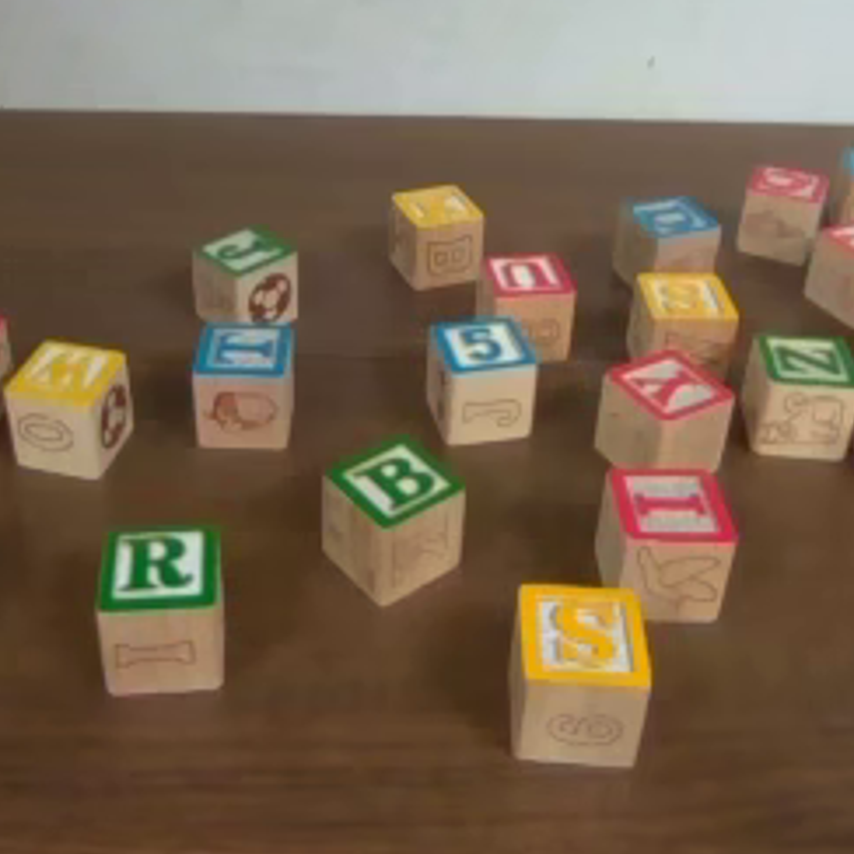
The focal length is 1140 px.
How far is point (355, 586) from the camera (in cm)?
32.8
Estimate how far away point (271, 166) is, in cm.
57.1
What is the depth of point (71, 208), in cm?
53.2
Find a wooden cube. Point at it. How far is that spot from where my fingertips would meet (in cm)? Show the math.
Where the fingertips would meet: pixel (345, 670), depth ≈ 9.5 cm
Wooden cube: pixel (582, 645), depth ≈ 27.1 cm
Ahead = object depth - fingertip depth = 27.1 - 9.5 = 17.6 cm
Right of the fingertips ≈ 5.5 cm
Down from the fingertips ≈ 5.7 cm
Total distance = √(ahead² + right² + down²) = √(17.6² + 5.5² + 5.7²) = 19.3 cm
